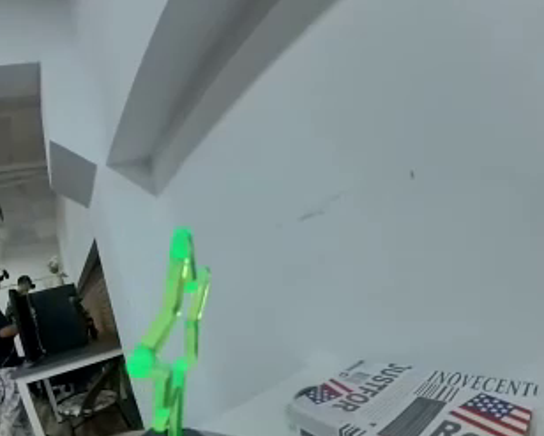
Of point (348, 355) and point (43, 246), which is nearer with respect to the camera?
point (348, 355)

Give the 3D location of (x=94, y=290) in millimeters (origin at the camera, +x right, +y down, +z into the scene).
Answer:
(-1855, 698, 2308)

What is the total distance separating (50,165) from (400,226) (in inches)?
46.16

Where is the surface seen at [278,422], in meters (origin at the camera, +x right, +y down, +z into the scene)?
(0.030, 0.280, 0.312)

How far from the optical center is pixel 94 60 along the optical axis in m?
0.817

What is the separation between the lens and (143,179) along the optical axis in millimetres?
915

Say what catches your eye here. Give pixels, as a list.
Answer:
- star stick (177, 318)

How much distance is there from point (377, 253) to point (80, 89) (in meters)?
1.152

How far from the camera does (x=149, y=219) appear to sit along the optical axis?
0.871 metres

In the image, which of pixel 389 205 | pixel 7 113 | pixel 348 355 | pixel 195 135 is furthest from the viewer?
pixel 7 113

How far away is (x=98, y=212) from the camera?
36.73 inches

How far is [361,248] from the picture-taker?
431 millimetres

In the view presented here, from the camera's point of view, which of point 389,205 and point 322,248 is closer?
point 389,205

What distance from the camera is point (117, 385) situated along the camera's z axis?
1295 millimetres

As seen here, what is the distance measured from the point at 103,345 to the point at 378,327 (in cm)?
176.3

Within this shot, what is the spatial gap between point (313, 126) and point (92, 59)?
0.902 m

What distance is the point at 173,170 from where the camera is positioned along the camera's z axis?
81.7 cm

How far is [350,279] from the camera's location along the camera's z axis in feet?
1.452
